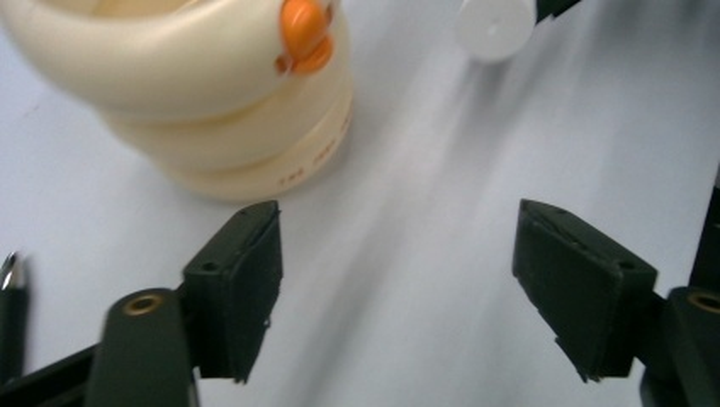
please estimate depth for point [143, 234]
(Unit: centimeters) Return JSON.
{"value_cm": 17.4}
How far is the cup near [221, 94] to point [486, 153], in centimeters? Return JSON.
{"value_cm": 13.2}
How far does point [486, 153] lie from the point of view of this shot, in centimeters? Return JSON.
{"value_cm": 18.5}
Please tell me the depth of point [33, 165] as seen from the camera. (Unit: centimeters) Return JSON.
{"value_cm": 18.9}
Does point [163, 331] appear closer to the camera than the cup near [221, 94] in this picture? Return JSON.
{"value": true}
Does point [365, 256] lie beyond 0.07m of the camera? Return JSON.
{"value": true}
